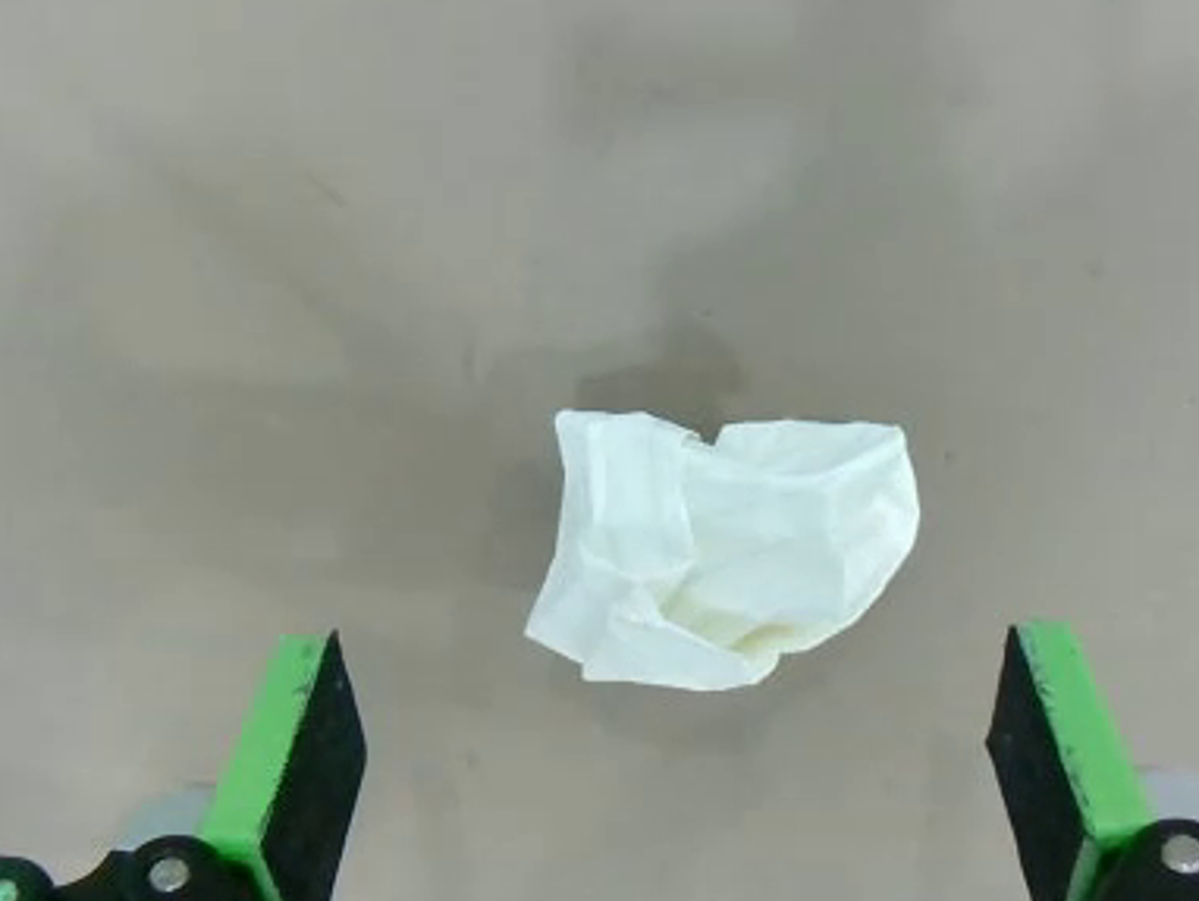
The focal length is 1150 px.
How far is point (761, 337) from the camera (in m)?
0.17
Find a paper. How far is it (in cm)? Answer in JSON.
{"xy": [710, 560], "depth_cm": 15.2}
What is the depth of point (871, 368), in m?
0.17
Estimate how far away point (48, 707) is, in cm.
20.5
